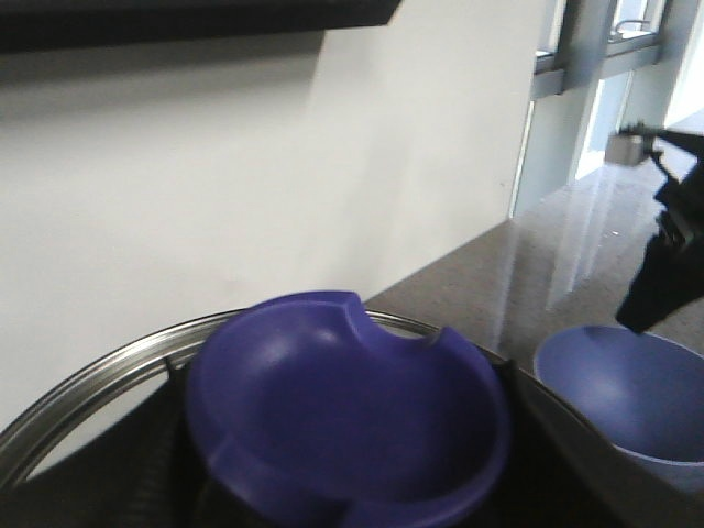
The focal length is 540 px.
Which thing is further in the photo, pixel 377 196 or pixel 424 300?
pixel 424 300

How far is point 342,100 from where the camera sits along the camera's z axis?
46.7cm

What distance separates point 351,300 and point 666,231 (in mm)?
346

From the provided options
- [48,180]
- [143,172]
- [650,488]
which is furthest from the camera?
[143,172]

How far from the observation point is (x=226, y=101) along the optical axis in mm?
385

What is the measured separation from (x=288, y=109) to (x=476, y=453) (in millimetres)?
369

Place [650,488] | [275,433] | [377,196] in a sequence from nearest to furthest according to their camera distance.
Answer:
[650,488]
[275,433]
[377,196]

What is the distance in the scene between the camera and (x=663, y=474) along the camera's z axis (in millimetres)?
361

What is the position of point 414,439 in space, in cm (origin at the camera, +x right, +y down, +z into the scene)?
(1.1, 3.6, 9.9)

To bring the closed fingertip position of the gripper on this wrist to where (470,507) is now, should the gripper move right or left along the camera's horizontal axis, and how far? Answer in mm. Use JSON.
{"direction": "right", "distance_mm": 18}

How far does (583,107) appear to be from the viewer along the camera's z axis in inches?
57.57

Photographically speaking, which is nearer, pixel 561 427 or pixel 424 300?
pixel 561 427

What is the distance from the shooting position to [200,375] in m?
0.10

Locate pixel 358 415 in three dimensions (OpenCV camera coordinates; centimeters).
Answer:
(0.1, 3.3, 10.4)

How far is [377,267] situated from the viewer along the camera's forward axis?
23.64 inches

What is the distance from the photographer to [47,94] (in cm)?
30.2

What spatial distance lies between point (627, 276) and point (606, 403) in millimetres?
269

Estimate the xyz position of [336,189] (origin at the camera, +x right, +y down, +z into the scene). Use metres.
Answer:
(-0.015, -0.048, 0.500)

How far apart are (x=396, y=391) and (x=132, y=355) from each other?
9.7 cm

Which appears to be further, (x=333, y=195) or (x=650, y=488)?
(x=333, y=195)

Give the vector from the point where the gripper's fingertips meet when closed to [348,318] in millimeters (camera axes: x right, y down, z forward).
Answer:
(-1, -15, 9)

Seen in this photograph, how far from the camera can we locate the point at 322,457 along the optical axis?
3.78 inches

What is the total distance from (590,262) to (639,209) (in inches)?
8.73

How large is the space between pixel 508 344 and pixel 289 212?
0.26m

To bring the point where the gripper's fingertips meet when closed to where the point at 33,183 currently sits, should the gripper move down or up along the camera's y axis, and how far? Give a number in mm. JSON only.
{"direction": "up", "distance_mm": 67}

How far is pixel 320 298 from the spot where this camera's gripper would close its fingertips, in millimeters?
24

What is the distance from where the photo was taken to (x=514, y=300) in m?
0.62
